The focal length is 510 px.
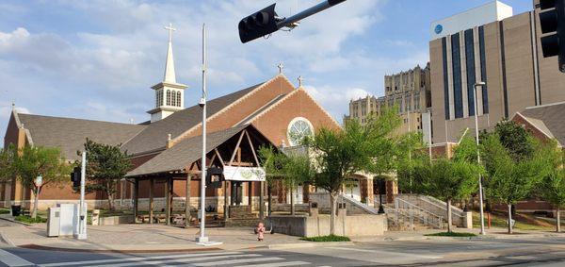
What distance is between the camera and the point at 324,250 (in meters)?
19.7

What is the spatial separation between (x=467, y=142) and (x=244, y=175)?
13.8 m

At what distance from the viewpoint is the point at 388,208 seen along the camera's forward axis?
117 feet

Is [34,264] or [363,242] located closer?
[34,264]

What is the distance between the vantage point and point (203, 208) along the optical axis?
21656mm

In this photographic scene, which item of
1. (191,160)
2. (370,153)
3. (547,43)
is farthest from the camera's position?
(191,160)

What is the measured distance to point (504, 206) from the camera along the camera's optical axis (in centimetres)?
5894

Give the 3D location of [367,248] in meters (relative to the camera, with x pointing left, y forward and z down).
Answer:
(-3.45, 20.62, 4.65)

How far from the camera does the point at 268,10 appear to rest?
9.41m

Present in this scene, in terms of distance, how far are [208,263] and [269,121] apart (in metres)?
39.8

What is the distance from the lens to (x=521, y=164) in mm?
35469

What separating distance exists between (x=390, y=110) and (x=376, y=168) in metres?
2.91

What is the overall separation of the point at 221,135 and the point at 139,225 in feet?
24.8

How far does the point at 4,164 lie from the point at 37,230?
73.9ft

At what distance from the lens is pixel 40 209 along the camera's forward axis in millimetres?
55656

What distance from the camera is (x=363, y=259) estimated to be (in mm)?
16125

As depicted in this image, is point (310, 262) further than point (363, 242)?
No

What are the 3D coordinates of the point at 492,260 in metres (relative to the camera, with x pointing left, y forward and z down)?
(-6.79, 16.53, 4.12)

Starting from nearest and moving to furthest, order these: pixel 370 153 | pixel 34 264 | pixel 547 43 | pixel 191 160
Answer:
pixel 547 43, pixel 34 264, pixel 370 153, pixel 191 160

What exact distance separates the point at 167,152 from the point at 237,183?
295 inches

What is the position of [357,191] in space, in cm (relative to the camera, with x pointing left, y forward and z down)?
(-710, 4838, 554)

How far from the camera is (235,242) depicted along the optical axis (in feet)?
71.8

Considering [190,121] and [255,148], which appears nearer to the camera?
[255,148]
